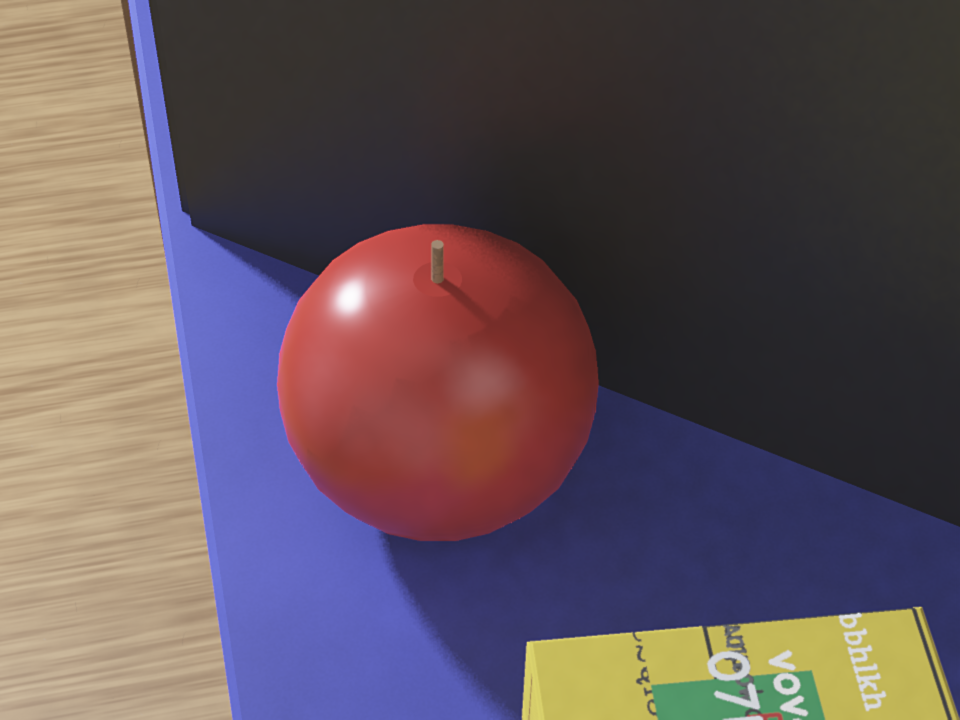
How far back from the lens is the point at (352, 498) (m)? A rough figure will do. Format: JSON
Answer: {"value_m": 0.37}
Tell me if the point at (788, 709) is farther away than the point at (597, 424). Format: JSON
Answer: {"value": false}
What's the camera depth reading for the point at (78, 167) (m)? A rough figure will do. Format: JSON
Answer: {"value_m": 1.55}
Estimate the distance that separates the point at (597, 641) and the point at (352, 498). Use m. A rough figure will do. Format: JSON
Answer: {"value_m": 0.10}
